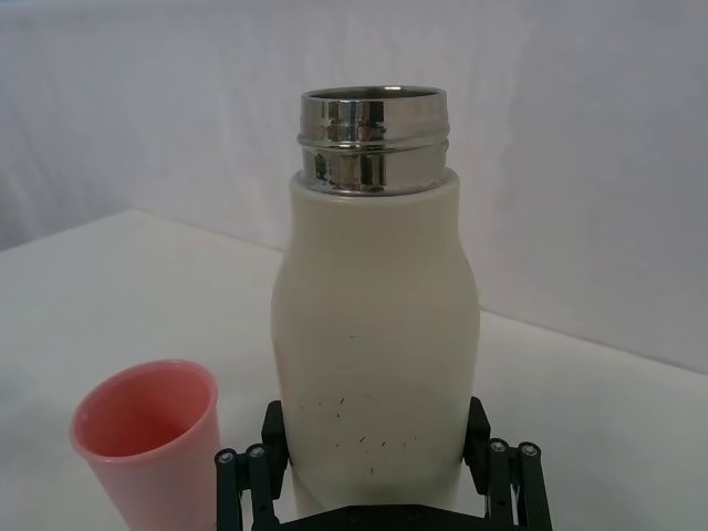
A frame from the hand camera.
the thermos seen at (376, 333) camera distance: 115 mm
distance from camera to pixel (667, 311): 341 mm
pixel (7, 262) depth from viewpoint: 565 mm
lens-to-pixel (211, 399) distance: 213 mm
